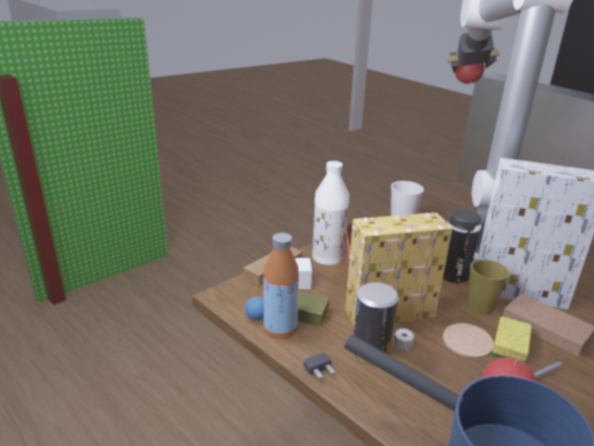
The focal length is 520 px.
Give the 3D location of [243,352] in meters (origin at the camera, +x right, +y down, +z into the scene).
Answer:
(-0.186, 0.456, 1.862)

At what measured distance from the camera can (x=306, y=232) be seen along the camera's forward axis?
2.656 metres

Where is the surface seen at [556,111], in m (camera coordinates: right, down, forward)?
(1.061, -0.455, 2.057)

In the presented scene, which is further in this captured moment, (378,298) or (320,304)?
(320,304)

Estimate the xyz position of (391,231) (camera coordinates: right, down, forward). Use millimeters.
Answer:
(158, 15, 861)

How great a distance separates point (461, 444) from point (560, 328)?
1.328ft

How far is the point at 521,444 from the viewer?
27.75 inches

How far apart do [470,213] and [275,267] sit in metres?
0.438

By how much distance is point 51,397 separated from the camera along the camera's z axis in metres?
1.675

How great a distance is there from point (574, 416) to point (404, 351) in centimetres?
29.7

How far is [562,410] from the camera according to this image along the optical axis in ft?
2.187

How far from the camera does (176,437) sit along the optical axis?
153.9 centimetres

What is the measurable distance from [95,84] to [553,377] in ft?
5.745

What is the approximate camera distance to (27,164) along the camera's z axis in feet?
6.032

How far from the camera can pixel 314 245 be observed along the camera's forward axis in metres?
1.133

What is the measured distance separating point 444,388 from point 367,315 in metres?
0.179

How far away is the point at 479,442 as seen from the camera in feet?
2.325

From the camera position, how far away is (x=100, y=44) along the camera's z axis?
1905 millimetres

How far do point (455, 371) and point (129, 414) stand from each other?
113.5 centimetres
